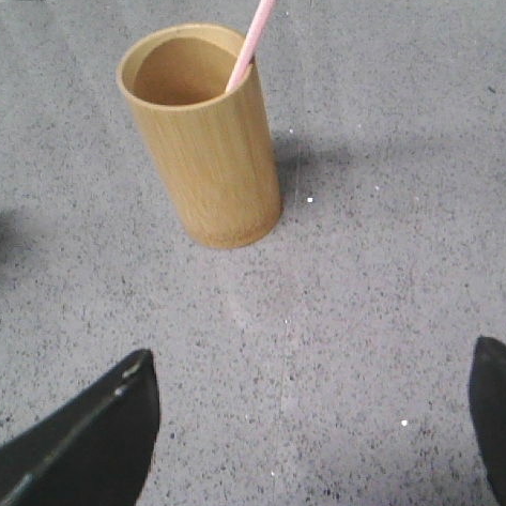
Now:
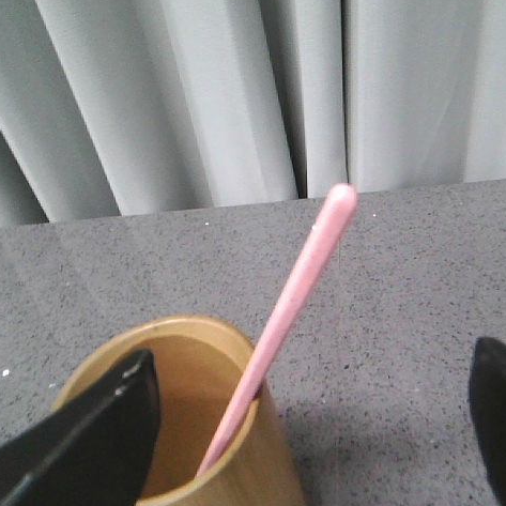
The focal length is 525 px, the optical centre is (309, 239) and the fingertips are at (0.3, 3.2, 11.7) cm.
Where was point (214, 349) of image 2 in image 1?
[219, 48]
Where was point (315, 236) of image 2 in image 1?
out of view
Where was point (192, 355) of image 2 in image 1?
[202, 56]
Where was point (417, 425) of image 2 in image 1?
[356, 145]
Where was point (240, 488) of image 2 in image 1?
[243, 120]
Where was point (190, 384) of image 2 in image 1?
[201, 82]
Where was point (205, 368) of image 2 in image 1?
[212, 67]
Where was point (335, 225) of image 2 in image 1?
out of view
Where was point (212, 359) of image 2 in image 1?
[217, 58]
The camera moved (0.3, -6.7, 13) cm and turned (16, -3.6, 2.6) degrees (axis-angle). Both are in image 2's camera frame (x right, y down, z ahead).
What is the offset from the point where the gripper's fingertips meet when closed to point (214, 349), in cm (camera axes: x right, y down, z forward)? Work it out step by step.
In image 1: (219, 48)
Lens distortion: small
Without the rotation = (219, 48) rotated by (-16, 3.6, -2.6) degrees = (252, 206)
Disparity in y = 206 - 349 = -143 px
Pixels from centre = 206 - 239 = -33 px
Depth = (focal length * move down - pixels from centre * move ahead) / disparity = (525 * (-6.7) - (-33) * 13) / (-143) = (-3517.5 - (-429)) / (-143) = -3088.5 / (-143) = 21.6 cm
Right of the camera = (x - centre x) * depth / focal length = (214 - 309) * 21.6 / 525 = -3.9 cm
Down from the camera = (y - centre y) * depth / focal length = (349 - 239) * 21.6 / 525 = 4.5 cm
Offset = (right, down, depth) - fingertips = (-3.9, 4.5, 21.6) - (0.3, 3.2, 11.7) = (-4.2, 1.3, 9.9) cm
Between the fingers? no
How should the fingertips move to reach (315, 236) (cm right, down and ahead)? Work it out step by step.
In image 1: out of view, so can't triangulate
Estimated depth ≈ 13.7 cm
Right of the camera = (x - centre x) * depth / focal length = (315 - 309) * 13.7 / 525 = 0.2 cm
Down from the camera = (y - centre y) * depth / focal length = (236 - 239) * 13.7 / 525 = -0.1 cm
Offset = (right, down, depth) - fingertips = (0.2, -0.1, 13.7) - (0.3, 3.2, 11.7) = (-0.1, -3.3, 2.0) cm
Between the fingers? no
